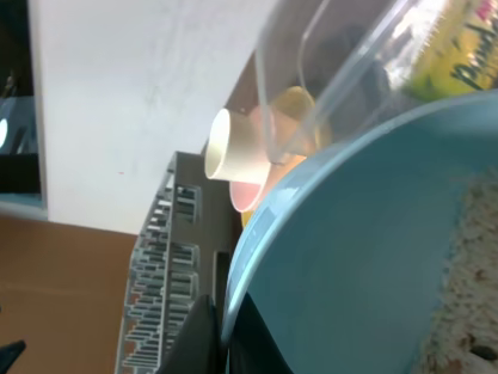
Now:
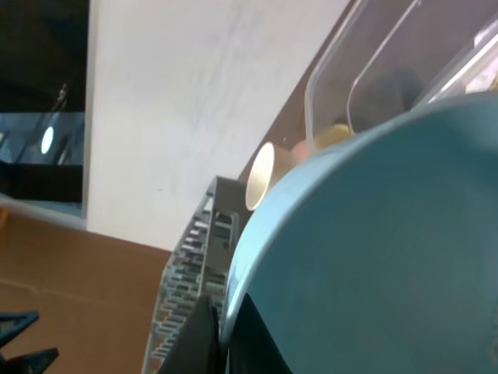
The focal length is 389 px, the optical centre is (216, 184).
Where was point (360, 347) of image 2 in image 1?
[317, 289]
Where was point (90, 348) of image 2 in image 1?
[62, 339]
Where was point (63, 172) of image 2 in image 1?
[20, 162]
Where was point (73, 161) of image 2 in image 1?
[28, 150]
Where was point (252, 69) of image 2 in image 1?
[205, 40]
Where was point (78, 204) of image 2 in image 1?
[37, 195]
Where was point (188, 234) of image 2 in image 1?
[152, 215]
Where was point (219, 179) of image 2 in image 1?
[179, 155]
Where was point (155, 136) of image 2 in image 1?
[111, 117]
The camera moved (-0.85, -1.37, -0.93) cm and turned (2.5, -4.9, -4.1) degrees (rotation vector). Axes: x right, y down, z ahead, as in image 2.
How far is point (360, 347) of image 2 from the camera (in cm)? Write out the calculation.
In image 1: (317, 289)
Lens distortion: small
With the camera's turn undone = (317, 289) rotated by (-2.5, 4.9, 4.1) degrees = (346, 319)
Parallax in y = 319 - 347 = -28 px
Pixels from centre = 319 - 184 = 135 px
Depth = (focal length * move down - pixels from centre * move ahead) / parallax = (389 * (-1.37) - 135 * (-0.93)) / (-28) = (-532.93 - (-125.55)) / (-28) = -407.38 / (-28) = 14.5 cm
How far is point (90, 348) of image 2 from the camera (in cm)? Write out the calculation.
In image 1: (62, 339)
Lens distortion: small
With the camera's turn undone = (62, 339) rotated by (-2.5, 4.9, 4.1) degrees = (86, 344)
Parallax in x = 86 - 90 = -4 px, too small to triangulate
Estimated depth ≈ 108.3 cm
